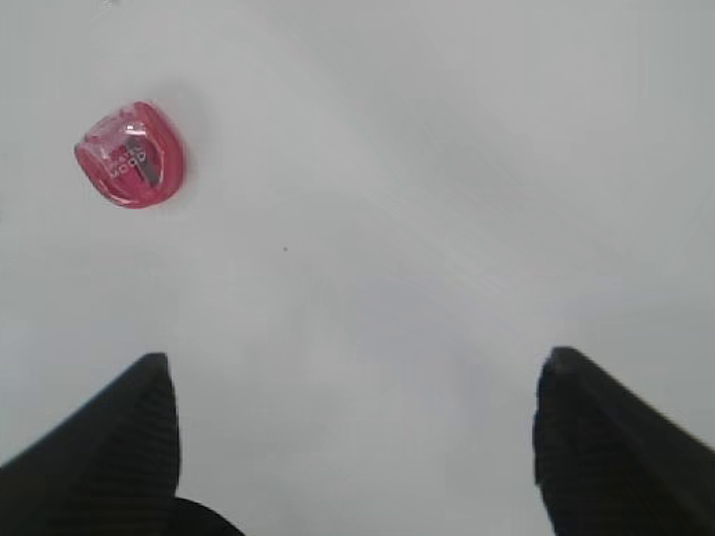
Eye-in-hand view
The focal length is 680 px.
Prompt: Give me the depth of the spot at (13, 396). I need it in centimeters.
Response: About 32.1 centimeters from the camera.

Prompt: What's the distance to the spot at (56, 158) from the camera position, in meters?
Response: I'd estimate 0.296 meters.

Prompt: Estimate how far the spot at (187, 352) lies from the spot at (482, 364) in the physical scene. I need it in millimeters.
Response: Somewhere around 132 millimeters.

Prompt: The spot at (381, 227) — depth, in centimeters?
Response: Approximately 29.3 centimeters.

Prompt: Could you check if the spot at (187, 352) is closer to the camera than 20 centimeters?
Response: no

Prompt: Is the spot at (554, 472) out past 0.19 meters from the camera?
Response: no

